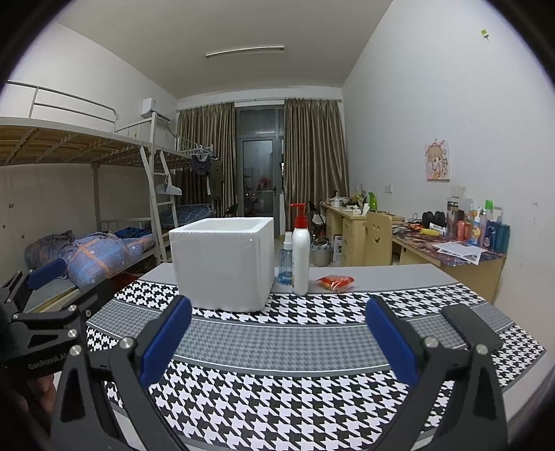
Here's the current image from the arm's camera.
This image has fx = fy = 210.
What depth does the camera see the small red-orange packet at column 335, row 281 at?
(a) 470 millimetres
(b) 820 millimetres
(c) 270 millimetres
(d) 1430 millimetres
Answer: a
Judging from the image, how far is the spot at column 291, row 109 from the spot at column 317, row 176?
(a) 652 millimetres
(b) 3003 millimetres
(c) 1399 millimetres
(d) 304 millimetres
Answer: c
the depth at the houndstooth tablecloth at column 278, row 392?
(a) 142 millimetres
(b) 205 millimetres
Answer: b
